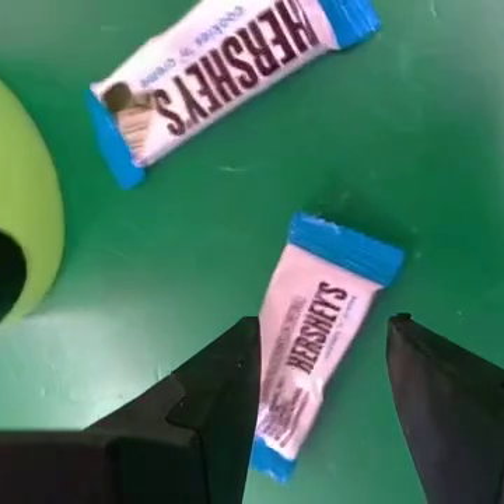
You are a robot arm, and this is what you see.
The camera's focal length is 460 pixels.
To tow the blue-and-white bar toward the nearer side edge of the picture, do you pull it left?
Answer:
no
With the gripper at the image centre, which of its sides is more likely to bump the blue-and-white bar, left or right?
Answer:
right
